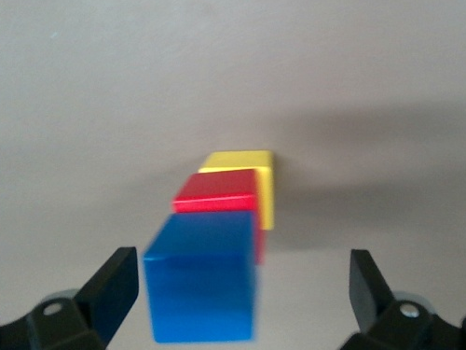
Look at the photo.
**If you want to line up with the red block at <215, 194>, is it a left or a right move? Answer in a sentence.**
Compared with the jaws, the red block at <215, 194> is off to the left.

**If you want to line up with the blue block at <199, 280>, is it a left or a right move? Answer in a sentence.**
Compared with the jaws, the blue block at <199, 280> is off to the left.

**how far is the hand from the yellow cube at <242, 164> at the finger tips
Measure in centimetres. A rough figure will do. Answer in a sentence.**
The separation between the fingertips and the yellow cube at <242, 164> measures 11 centimetres.

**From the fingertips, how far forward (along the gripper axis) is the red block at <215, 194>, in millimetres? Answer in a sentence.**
Along where the gripper points, the separation between its tips and the red block at <215, 194> is 53 millimetres.

